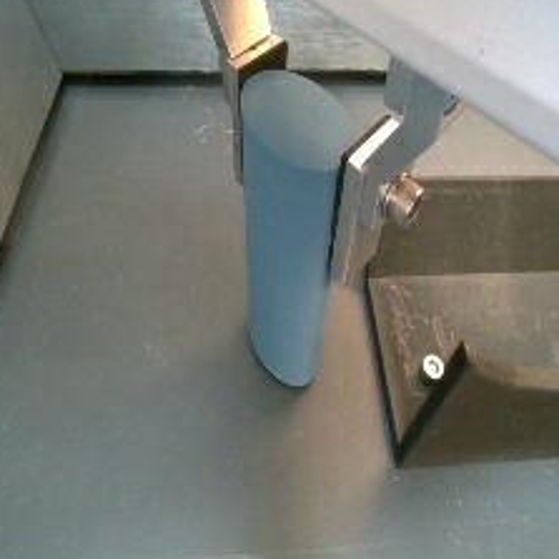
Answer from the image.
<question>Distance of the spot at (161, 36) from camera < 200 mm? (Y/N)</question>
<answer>N.</answer>
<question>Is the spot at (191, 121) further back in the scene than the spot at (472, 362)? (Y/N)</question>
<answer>Y.</answer>
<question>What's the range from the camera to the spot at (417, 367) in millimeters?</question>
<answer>193 mm.</answer>
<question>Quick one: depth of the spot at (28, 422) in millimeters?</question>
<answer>179 mm.</answer>
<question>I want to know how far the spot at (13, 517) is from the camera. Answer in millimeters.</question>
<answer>160 mm.</answer>
